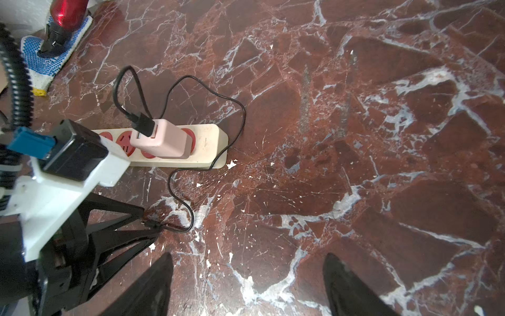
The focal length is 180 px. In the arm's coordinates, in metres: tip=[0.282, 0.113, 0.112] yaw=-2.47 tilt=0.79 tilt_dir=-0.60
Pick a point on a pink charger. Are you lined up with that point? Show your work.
Pink charger: at (169, 143)
Going straight down, the gripper lands at: (275, 237)
Offset right in the image: about -0.089 m
Offset up in the image: about 0.083 m
Image right, in the arm's axes = (cos(yaw), sin(yaw)) = (cos(-2.47), sin(-2.47)) = (-0.783, -0.622)
Image up, in the arm's axes = (-sin(yaw), cos(yaw)) = (0.622, -0.783)
Move = offset right * image right + offset up * image up = -0.089 * (-0.783, -0.622) + 0.083 * (0.622, -0.783) = (0.121, -0.010) m
Goal = tip + move = (0.282, 0.113) + (0.121, -0.010) = (0.403, 0.103) m
Distance to move = sqrt(0.121^2 + (-0.010)^2) = 0.121 m
Lined up (within 0.02 m)? 0.121 >= 0.02, so no
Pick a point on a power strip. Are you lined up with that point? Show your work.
Power strip: at (211, 137)
Going straight down, the gripper lands at: (275, 237)
Offset right in the image: about -0.068 m
Offset up in the image: about 0.104 m
Image right, in the arm's axes = (cos(yaw), sin(yaw)) = (cos(-2.47), sin(-2.47)) = (-0.783, -0.622)
Image up, in the arm's axes = (-sin(yaw), cos(yaw)) = (0.622, -0.783)
Move = offset right * image right + offset up * image up = -0.068 * (-0.783, -0.622) + 0.104 * (0.622, -0.783) = (0.118, -0.039) m
Goal = tip + move = (0.282, 0.113) + (0.118, -0.039) = (0.400, 0.074) m
Distance to move = sqrt(0.118^2 + (-0.039)^2) = 0.124 m
Lined up (within 0.02 m)? 0.124 >= 0.02, so no
